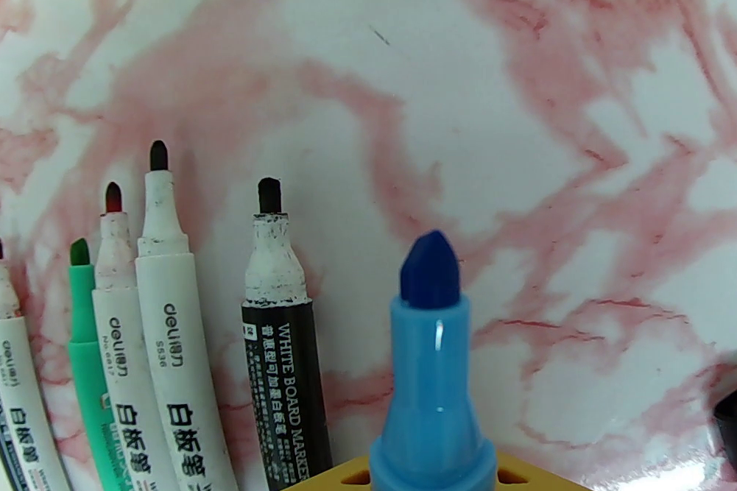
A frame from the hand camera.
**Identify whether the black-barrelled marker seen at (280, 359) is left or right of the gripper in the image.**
left

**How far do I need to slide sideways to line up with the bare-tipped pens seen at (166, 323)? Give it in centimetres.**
5.2 centimetres left

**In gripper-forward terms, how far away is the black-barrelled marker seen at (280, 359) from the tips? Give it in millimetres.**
approximately 10 millimetres

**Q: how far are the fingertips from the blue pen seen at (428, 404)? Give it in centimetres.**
approximately 5.3 centimetres

